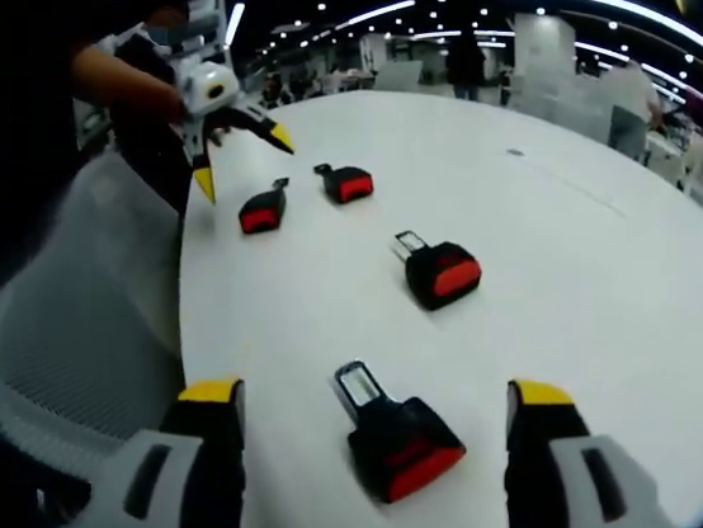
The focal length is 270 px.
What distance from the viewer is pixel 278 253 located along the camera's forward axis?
27.4 centimetres

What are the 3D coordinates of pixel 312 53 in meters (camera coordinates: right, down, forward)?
(-0.900, -4.571, 4.503)

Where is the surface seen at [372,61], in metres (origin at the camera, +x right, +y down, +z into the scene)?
(0.391, -4.336, 4.554)

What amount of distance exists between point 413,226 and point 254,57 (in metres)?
6.265

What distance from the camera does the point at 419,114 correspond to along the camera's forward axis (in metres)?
0.741

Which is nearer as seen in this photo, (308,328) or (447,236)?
(308,328)

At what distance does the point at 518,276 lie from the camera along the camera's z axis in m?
0.207

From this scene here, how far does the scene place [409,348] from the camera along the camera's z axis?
0.174 meters

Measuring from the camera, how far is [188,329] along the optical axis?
8.22 inches

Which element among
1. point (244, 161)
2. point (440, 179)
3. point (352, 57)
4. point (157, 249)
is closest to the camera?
point (157, 249)

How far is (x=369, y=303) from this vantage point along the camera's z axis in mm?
209

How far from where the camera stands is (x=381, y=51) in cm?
442.5

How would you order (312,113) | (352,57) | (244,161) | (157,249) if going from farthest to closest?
(352,57), (312,113), (244,161), (157,249)

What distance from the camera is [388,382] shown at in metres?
0.157

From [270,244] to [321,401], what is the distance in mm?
187

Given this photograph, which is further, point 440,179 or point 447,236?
point 440,179

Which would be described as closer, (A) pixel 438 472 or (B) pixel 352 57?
(A) pixel 438 472

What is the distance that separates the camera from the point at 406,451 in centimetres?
10.1

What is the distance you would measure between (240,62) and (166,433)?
638.3 cm

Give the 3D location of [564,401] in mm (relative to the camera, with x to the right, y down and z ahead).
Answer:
(79, 52, 67)

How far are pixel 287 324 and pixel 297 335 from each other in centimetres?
1.5

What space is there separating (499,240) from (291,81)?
5.817m
